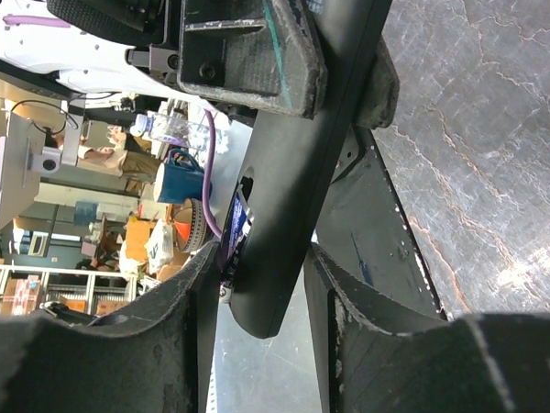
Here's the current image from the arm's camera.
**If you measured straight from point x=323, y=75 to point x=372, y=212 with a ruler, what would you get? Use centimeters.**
Taking depth into account, point x=323, y=75 and point x=372, y=212 are 28.1 cm apart.

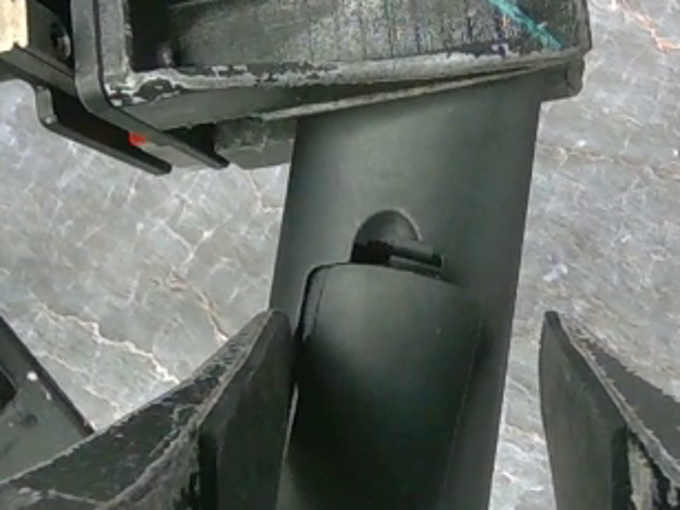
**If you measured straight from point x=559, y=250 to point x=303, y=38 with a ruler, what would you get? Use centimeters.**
Taking depth into account, point x=559, y=250 and point x=303, y=38 are 22.0 cm apart.

